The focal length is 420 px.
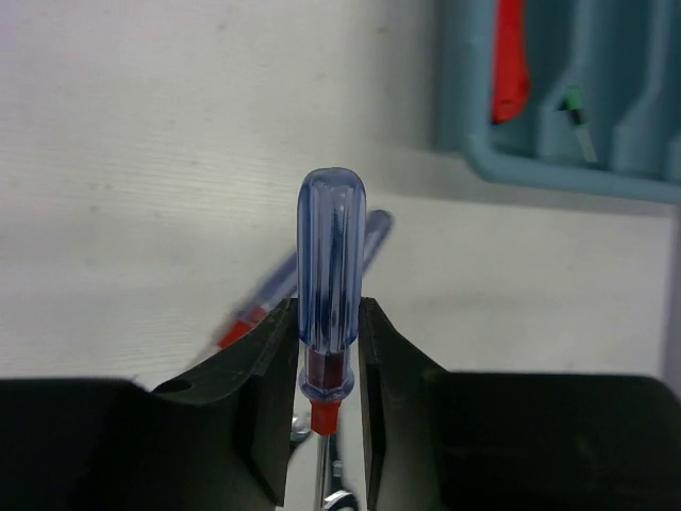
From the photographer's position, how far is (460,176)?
38.1 cm

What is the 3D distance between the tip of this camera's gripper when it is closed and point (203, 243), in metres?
0.15

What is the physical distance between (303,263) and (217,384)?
68mm

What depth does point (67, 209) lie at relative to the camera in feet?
0.77

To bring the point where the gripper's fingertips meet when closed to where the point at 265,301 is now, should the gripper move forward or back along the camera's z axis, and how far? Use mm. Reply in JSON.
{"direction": "forward", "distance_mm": 140}

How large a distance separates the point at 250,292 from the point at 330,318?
164 mm

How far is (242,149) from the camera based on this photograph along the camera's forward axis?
280 mm

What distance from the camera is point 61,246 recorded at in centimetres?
23.3

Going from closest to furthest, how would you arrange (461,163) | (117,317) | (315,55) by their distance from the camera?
(117,317) < (315,55) < (461,163)

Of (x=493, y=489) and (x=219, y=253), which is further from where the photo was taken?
(x=219, y=253)

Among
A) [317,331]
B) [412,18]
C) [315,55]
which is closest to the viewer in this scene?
[317,331]

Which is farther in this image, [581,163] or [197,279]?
[581,163]

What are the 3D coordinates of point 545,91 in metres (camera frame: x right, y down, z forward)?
(0.171, -0.144, 0.348)

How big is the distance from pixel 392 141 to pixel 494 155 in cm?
9.4

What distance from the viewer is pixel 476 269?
0.40 metres

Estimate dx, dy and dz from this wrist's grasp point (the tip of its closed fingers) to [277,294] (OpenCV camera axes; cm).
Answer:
(-4.0, 0.7, 14.1)

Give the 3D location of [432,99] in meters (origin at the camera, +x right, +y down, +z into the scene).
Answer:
(0.077, -0.139, 0.357)

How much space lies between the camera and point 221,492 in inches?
2.60

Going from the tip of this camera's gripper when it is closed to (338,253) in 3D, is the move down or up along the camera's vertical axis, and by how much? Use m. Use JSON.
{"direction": "up", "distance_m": 0.019}

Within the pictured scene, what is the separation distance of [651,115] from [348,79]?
0.40 metres

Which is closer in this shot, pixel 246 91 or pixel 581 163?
pixel 246 91

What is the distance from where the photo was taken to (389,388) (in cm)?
6.9

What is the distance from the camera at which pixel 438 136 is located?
0.34m

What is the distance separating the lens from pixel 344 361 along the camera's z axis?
0.15 metres

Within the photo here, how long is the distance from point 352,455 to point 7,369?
0.25 m

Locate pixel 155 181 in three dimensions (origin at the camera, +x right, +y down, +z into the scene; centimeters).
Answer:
(-11.5, -4.9, 25.5)

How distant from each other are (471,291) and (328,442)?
191 millimetres
